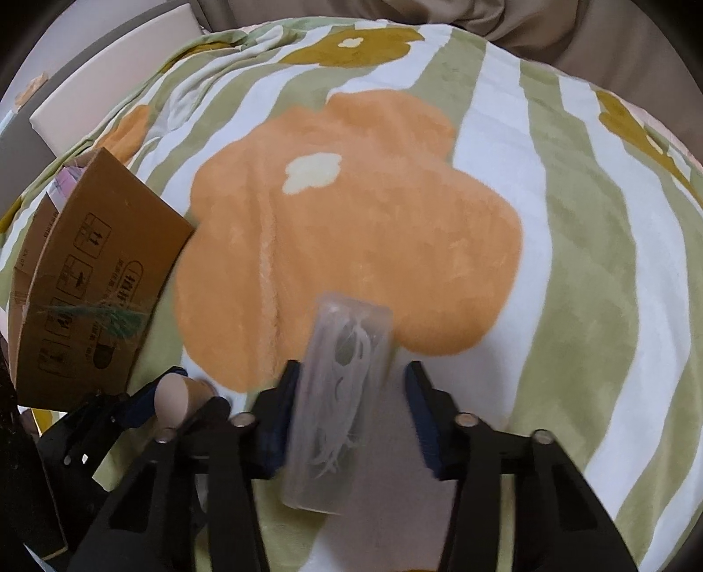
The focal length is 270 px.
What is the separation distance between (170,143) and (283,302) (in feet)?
1.120

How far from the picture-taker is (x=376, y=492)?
10.3cm

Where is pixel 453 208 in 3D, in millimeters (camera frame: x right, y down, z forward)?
(56, -48, 135)

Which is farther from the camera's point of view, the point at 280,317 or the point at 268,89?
the point at 268,89

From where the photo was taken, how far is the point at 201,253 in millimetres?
163

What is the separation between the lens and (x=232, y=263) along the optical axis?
15.3cm

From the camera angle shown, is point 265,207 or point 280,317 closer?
point 280,317

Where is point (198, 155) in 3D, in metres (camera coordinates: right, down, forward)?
(-0.167, -0.153, 0.230)

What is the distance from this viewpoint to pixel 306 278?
0.452ft

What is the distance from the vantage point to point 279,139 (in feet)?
0.656

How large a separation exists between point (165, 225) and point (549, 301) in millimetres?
236

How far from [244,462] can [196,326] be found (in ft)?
0.372

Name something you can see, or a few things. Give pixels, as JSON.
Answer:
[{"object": "box", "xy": [92, 286]}, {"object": "clear plastic case", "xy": [340, 395]}]

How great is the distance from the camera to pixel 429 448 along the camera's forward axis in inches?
2.95

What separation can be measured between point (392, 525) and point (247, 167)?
9.97 inches

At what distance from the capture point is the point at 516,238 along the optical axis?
0.121 meters

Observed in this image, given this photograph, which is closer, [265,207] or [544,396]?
[544,396]

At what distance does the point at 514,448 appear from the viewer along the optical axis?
6.5 cm
